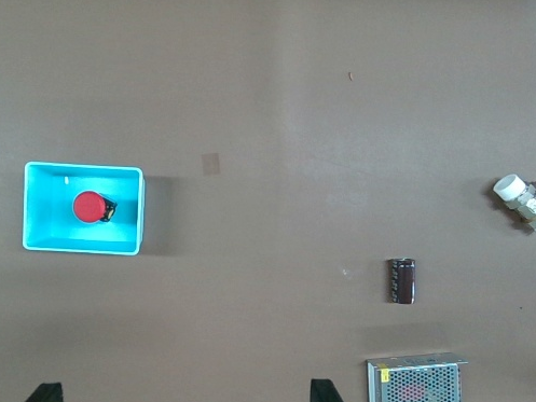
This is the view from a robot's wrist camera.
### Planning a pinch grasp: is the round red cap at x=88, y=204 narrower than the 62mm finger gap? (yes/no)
Yes.

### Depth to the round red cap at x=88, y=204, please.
Maybe 0.505m.

